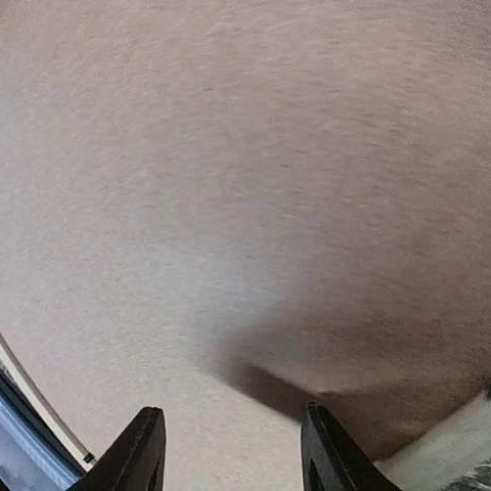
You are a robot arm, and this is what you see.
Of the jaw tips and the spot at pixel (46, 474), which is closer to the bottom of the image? the spot at pixel (46, 474)
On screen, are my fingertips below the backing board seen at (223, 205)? yes
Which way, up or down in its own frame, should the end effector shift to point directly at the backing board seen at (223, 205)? up
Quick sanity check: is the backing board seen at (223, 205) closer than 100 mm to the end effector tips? yes
